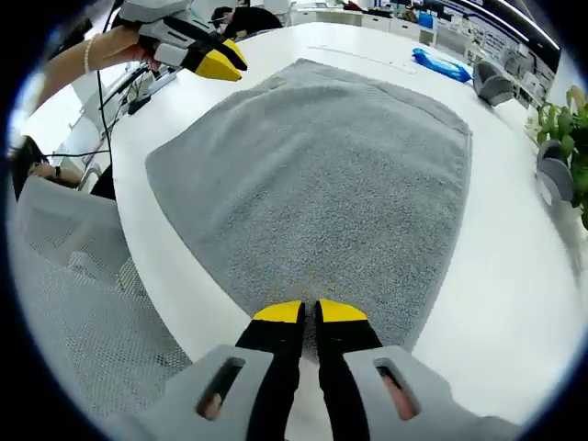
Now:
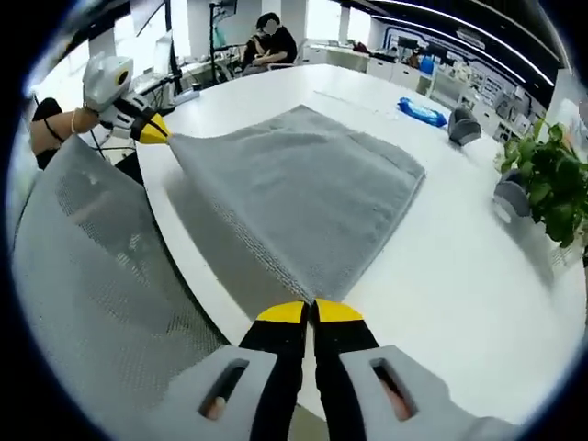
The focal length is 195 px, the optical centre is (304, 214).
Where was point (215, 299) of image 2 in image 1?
hidden
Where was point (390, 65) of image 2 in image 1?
[386, 20]
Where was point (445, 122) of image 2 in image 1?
[469, 77]
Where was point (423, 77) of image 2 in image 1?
[423, 31]
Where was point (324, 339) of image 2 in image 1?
on the gripper
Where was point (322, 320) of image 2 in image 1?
on the gripper
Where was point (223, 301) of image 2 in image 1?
hidden
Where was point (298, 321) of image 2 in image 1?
on the gripper
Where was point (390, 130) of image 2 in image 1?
[415, 84]
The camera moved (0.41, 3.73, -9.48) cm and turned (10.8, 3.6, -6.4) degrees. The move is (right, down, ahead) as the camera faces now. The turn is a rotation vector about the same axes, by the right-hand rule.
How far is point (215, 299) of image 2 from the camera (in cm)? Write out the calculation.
Match in image 1: hidden, so can't triangulate
Estimated depth: about 17.9 cm
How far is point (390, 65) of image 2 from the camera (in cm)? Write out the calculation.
Match in image 1: (386, 20)
Lens distortion: too large to triangulate
Estimated depth: about 187.1 cm
